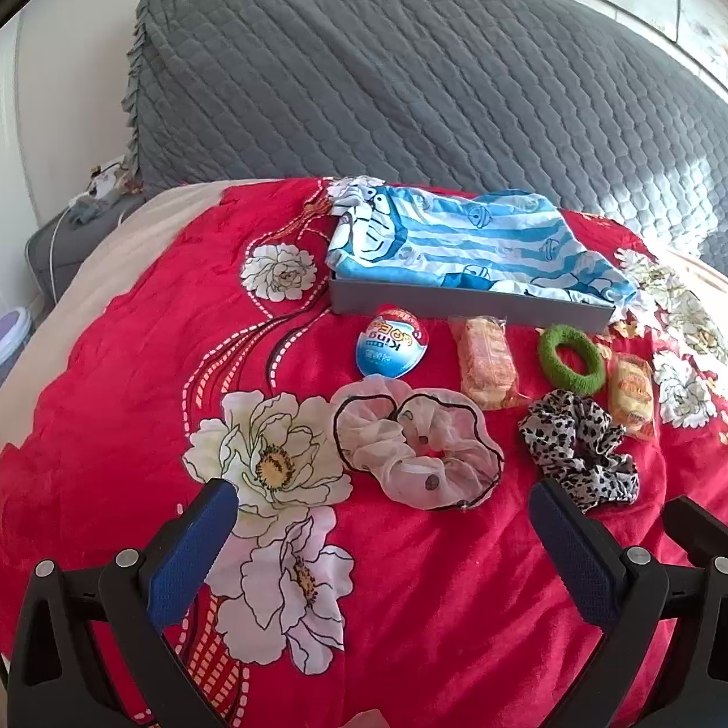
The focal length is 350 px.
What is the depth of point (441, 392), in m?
0.226
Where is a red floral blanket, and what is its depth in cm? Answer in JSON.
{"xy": [342, 601], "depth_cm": 17.0}
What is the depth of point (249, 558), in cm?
17.3
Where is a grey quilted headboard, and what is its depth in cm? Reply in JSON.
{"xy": [468, 90], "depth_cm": 50.1}
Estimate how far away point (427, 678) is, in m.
0.141
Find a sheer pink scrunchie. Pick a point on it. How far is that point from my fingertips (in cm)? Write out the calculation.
Where the fingertips would meet: pixel (385, 471), depth ≈ 13.1 cm
Sheer pink scrunchie: pixel (427, 446), depth ≈ 22.1 cm
Ahead = object depth - fingertip depth = 22.1 - 13.1 = 9.0 cm
Right of the fingertips ≈ 2.6 cm
Down from the fingertips ≈ 0.7 cm
Distance = √(ahead² + right² + down²) = √(9.0² + 2.6² + 0.7²) = 9.4 cm
